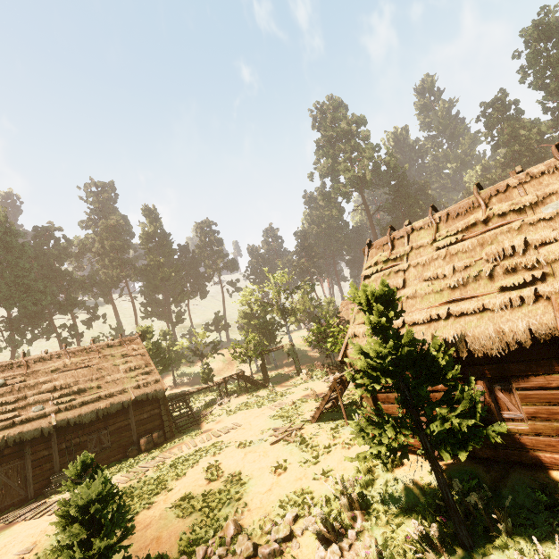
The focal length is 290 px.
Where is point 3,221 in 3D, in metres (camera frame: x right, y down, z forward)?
(-36.73, -7.66, 38.11)

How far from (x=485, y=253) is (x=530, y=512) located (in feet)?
21.3

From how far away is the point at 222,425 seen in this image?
764 inches

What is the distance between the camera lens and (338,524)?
8039mm

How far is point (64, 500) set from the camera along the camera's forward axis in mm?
7618

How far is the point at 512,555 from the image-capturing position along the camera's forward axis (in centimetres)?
582

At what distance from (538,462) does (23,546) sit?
692 inches

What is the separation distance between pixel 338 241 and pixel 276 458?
2608 inches

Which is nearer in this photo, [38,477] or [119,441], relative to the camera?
[38,477]

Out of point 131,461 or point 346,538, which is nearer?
point 346,538

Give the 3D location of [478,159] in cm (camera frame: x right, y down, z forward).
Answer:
(5524, -3337, 7906)

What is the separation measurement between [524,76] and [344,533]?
2847 inches

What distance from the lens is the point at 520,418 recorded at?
290 inches

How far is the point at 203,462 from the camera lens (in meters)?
13.8

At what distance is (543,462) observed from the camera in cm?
700

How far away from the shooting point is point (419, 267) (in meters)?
10.7

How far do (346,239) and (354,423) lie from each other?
6869 centimetres

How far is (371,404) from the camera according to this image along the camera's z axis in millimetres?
10221

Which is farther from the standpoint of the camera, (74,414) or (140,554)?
(74,414)

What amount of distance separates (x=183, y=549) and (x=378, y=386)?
8.02m

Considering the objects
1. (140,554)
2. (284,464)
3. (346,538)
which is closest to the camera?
(346,538)

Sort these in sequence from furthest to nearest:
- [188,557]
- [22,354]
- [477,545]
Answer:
[22,354] > [188,557] > [477,545]

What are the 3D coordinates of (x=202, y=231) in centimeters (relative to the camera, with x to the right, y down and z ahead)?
(-1842, -1142, 6835)
